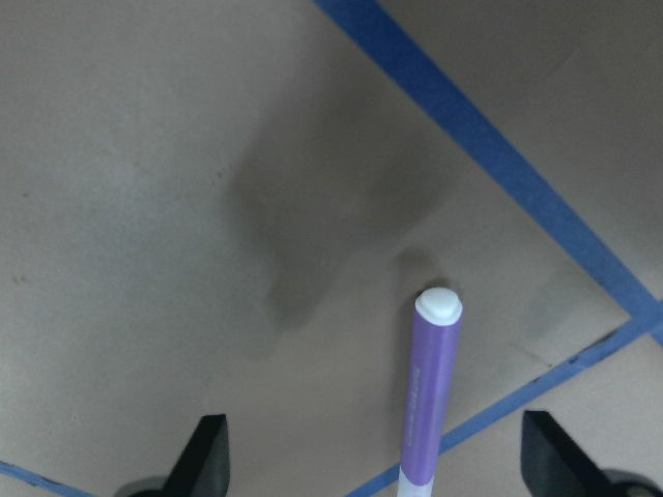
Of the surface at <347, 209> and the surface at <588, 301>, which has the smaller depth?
the surface at <347, 209>
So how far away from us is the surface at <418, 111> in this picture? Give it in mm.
around 128 millimeters
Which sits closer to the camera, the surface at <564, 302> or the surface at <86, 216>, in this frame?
the surface at <86, 216>
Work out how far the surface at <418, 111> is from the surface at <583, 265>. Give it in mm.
around 79 millimeters
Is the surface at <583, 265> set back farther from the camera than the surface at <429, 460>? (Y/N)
N
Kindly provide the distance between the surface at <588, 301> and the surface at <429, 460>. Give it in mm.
around 90 millimeters
